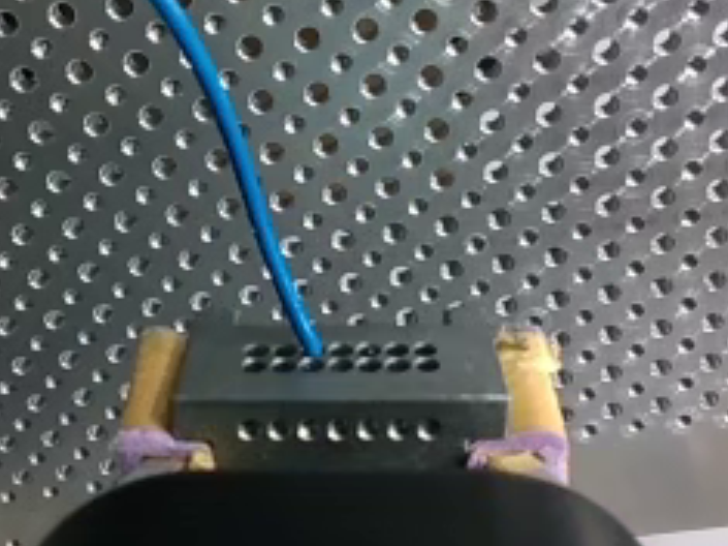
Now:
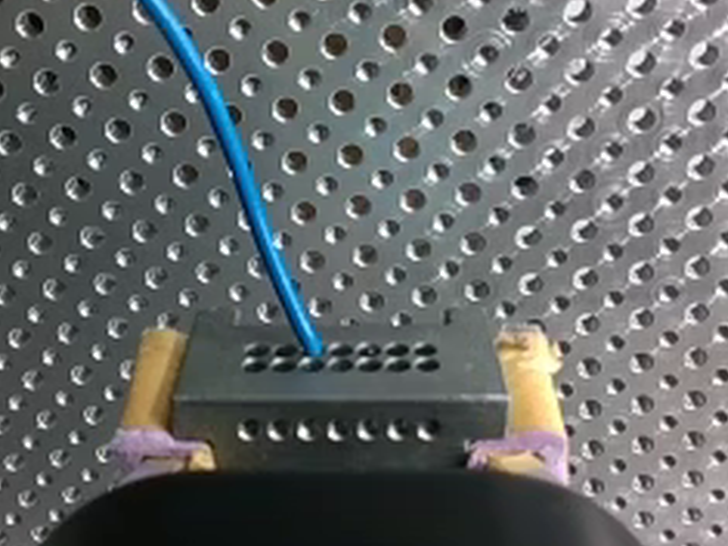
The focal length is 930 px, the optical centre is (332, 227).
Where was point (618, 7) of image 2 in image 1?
out of view
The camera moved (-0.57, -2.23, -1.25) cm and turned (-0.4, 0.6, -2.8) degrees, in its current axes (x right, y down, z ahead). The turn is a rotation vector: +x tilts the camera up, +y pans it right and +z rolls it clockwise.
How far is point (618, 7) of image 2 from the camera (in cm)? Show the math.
Same point in image 1: out of view, so can't triangulate
Depth ≈ 30.3 cm
